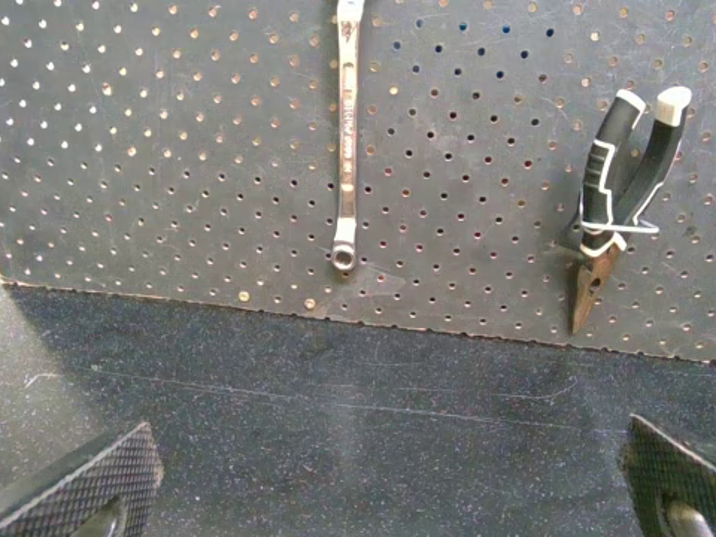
Prompt: From where the camera is, is pixel (39, 403) the more distant one compared to pixel (27, 133)?
a: No
b: Yes
Response: a

Prompt: How much distance lies between pixel (27, 133) and pixel (661, 239), point to point?
a: 22 cm
b: 10 cm
c: 45 cm
d: 94 cm
Response: c

Prompt: For this photo, is pixel (272, 64) or pixel (23, 506) closer to the camera?
a: pixel (23, 506)
b: pixel (272, 64)
Response: a

